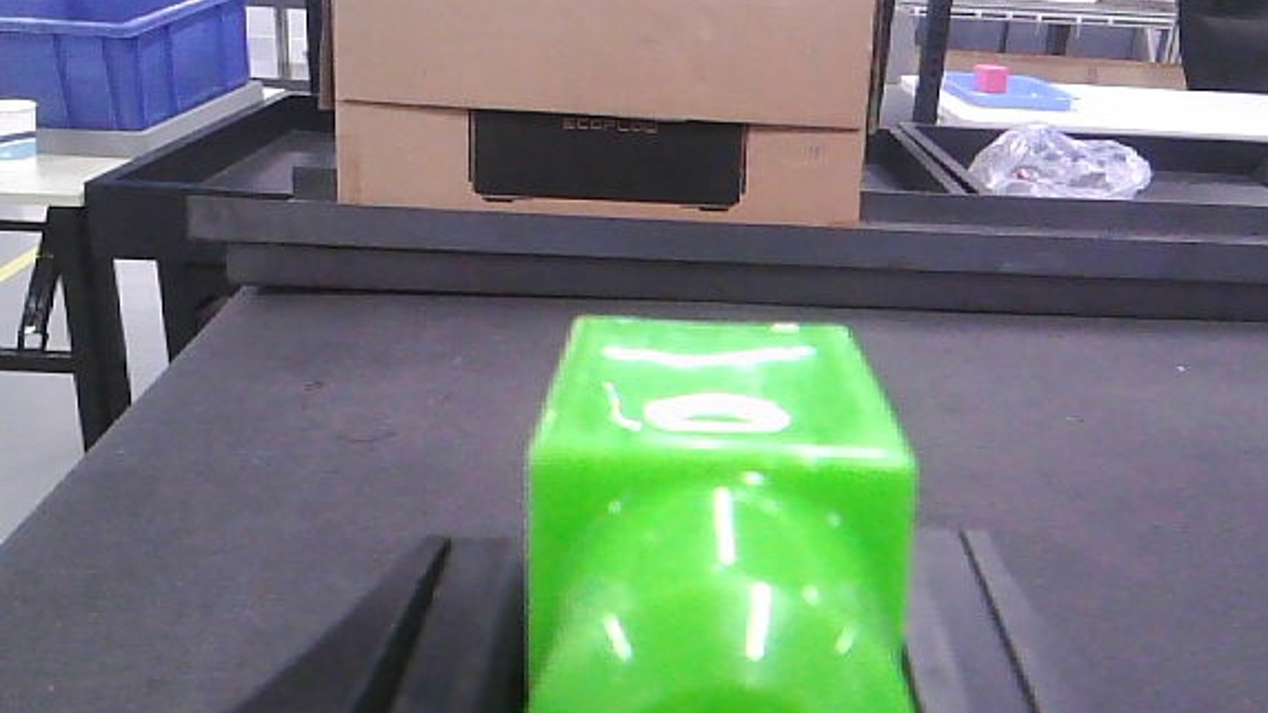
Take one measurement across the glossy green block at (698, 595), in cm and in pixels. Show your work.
True span ≈ 3.1 cm
Edges: (525, 595), (904, 595)
Apparent span = 904 - 525 = 379 px
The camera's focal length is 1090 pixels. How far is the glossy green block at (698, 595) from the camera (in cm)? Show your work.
Distance = focal length * true span / apparent span = 1090 * 3.1 / 379 = 8.9 cm
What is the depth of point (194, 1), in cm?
157.3
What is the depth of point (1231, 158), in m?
2.00
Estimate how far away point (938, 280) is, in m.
0.98
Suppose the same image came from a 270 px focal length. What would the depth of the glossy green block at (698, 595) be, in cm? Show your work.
Distance = focal length * true span / apparent span = 270 * 3.1 / 379 = 2.2 cm
